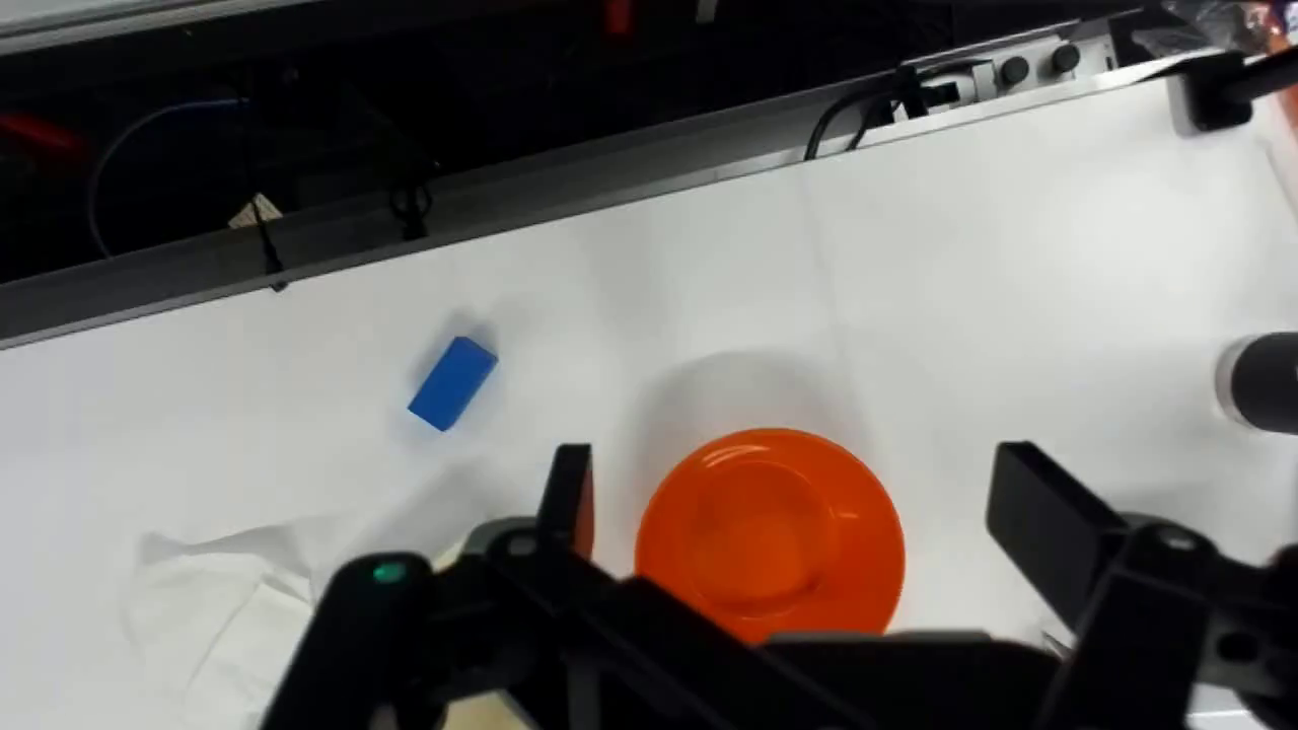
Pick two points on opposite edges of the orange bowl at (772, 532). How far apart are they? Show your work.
True size ≈ 17.5 cm
Edge pixels: (634, 547), (899, 523)
Size in the image = √((899 − 634)² + (547 − 523)²) = 266 px
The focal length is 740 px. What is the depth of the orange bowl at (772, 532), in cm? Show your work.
Distance from the camera = focal length × true size / size in the image = 740 × 17.5 / 266 = 48.7 cm
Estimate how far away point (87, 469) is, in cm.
53.1
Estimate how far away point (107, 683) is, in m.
0.54
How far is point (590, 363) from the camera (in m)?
0.53
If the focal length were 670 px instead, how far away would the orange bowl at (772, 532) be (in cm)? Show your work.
Distance from the camera = focal length × true size / size in the image = 670 × 17.5 / 266 = 44.1 cm
